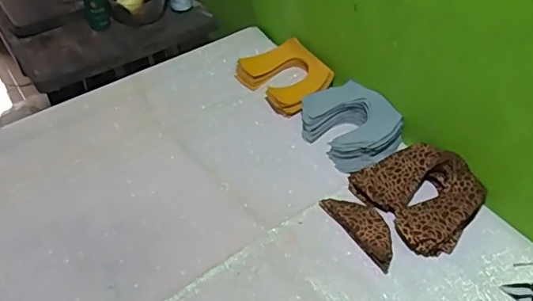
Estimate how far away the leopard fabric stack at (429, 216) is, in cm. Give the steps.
Edge pixels: (362, 168), (450, 252)
Real size ≈ 17.0 cm
Size in pixels = √((450 - 362)² + (252 - 168)²) = 122 px
Focal length ≈ 500 px
Distance = focal length × real size / size in pixels = 500 × 17.0 / 122 = 69.7 cm
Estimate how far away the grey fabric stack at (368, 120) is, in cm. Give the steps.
Edge pixels: (302, 124), (403, 124)
Real size ≈ 16.0 cm
Size in pixels = 403 - 302 = 101 px
Distance = focal length × real size / size in pixels = 500 × 16.0 / 101 = 79.2 cm
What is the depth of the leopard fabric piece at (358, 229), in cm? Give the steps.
Edge pixels: (320, 200), (388, 271)
Real size ≈ 13.2 cm
Size in pixels = √((388 - 320)² + (271 - 200)²) = 98 px
Distance = focal length × real size / size in pixels = 500 × 13.2 / 98 = 67.3 cm
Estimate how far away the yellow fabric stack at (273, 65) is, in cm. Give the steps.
Edge pixels: (240, 58), (299, 111)
Real size ≈ 14.2 cm
Size in pixels = √((299 - 240)² + (111 - 58)²) = 79 px
Distance = focal length × real size / size in pixels = 500 × 14.2 / 79 = 89.9 cm
